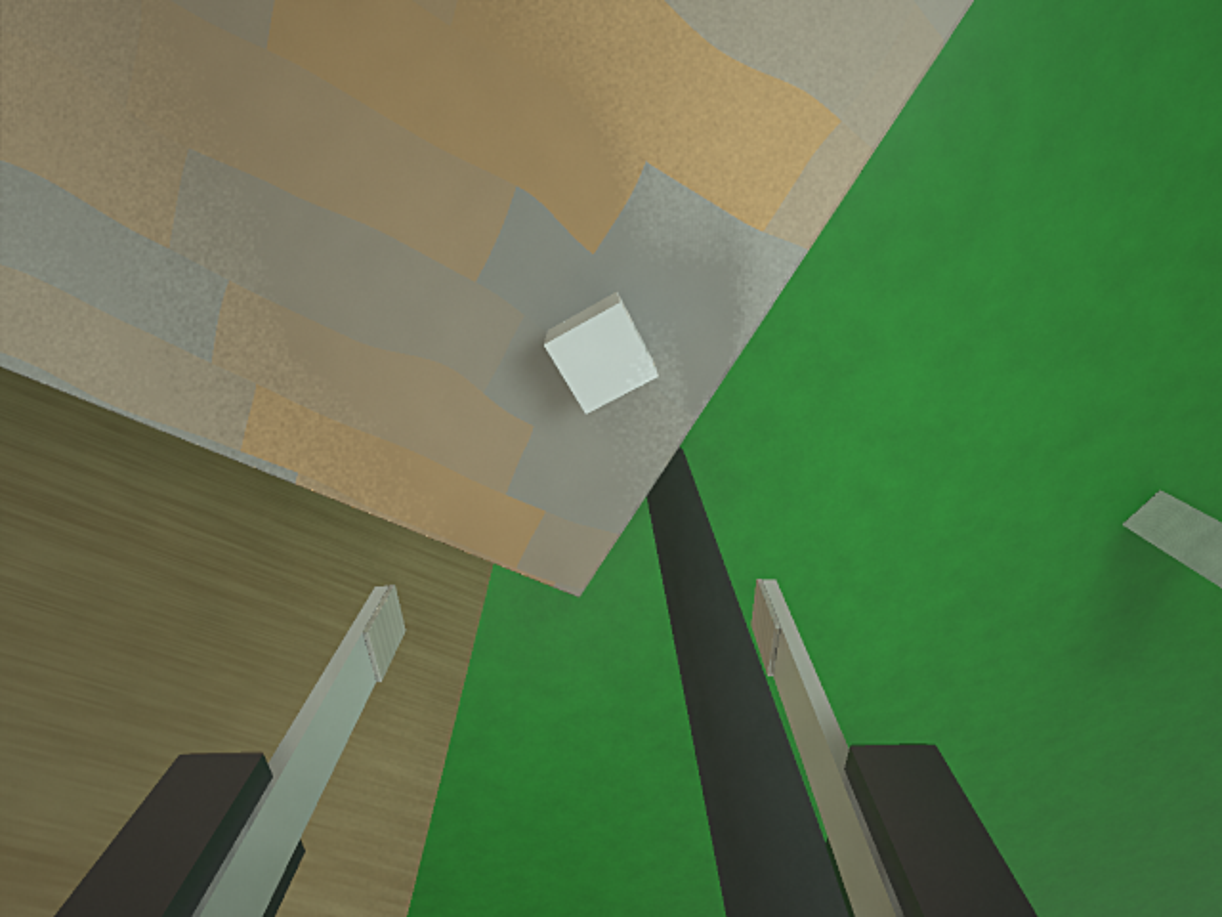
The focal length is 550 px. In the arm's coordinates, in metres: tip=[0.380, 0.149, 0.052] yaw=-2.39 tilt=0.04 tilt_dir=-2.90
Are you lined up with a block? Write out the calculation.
Block: at (600, 354)
Spot straight below the gripper: (580, 443)
Gap right in the picture ~ 0.009 m
Gap up in the picture ~ 0.041 m
Picture right, in the arm's axes = (cos(yaw), sin(yaw)) = (cos(-2.39), sin(-2.39)) = (-0.731, -0.683)
Picture up, in the arm's axes = (-sin(yaw), cos(yaw)) = (0.683, -0.731)
Move = gap right * picture right + gap up * picture up = 0.009 * (-0.731, -0.683) + 0.041 * (0.683, -0.731) = (0.021, -0.036) m
Target = tip + move = (0.380, 0.149) + (0.021, -0.036) = (0.401, 0.113) m
Length of the move = sqrt(0.021**2 + (-0.036)**2) = 0.042 m
Lined up (within 0.02 m)? 0.042 >= 0.02, so no
